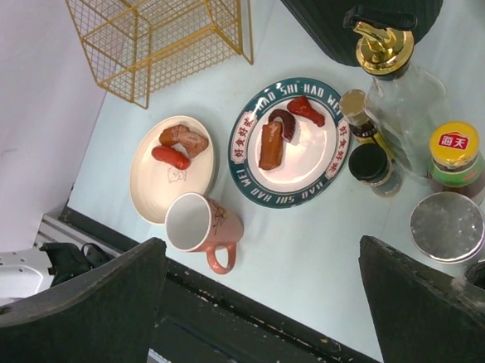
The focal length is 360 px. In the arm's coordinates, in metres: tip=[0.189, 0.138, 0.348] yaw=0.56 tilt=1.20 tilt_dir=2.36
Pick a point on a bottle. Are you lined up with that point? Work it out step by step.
Bottle: at (408, 105)
Spot straight below the gripper: (401, 273)
Gap right in the image ~ 0.048 m
Gap up in the image ~ 0.113 m
Image right, in the arm's axes = (cos(yaw), sin(yaw)) = (cos(0.56), sin(0.56)) = (0.847, 0.531)
Image up, in the arm's axes = (-sin(yaw), cos(yaw)) = (-0.531, 0.847)
Move = gap right * image right + gap up * image up = 0.048 * (0.847, 0.531) + 0.113 * (-0.531, 0.847) = (-0.019, 0.121) m
Target = tip + move = (0.189, 0.138) + (-0.019, 0.121) = (0.170, 0.259) m
Distance to move = sqrt((-0.019)**2 + 0.121**2) = 0.122 m
Lined up (within 0.02 m)? 0.122 >= 0.02, so no
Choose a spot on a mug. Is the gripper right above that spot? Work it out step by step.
Mug: at (197, 219)
Spot straight below the gripper: (401, 273)
Gap right in the image ~ -0.261 m
Gap up in the image ~ 0.080 m
Image right, in the arm's axes = (cos(yaw), sin(yaw)) = (cos(0.56), sin(0.56)) = (0.847, 0.531)
Image up, in the arm's axes = (-sin(yaw), cos(yaw)) = (-0.531, 0.847)
Move = gap right * image right + gap up * image up = -0.261 * (0.847, 0.531) + 0.080 * (-0.531, 0.847) = (-0.264, -0.071) m
Target = tip + move = (0.189, 0.138) + (-0.264, -0.071) = (-0.075, 0.067) m
Distance to move = sqrt((-0.264)**2 + (-0.071)**2) = 0.273 m
Lined up (within 0.02 m)? 0.273 >= 0.02, so no
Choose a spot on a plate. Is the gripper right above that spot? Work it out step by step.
Plate: at (281, 188)
Spot straight below the gripper: (401, 273)
Gap right in the image ~ -0.158 m
Gap up in the image ~ 0.127 m
Image right, in the arm's axes = (cos(yaw), sin(yaw)) = (cos(0.56), sin(0.56)) = (0.847, 0.531)
Image up, in the arm's axes = (-sin(yaw), cos(yaw)) = (-0.531, 0.847)
Move = gap right * image right + gap up * image up = -0.158 * (0.847, 0.531) + 0.127 * (-0.531, 0.847) = (-0.201, 0.024) m
Target = tip + move = (0.189, 0.138) + (-0.201, 0.024) = (-0.012, 0.162) m
Distance to move = sqrt((-0.201)**2 + 0.024**2) = 0.202 m
Lined up (within 0.02 m)? 0.202 >= 0.02, so no
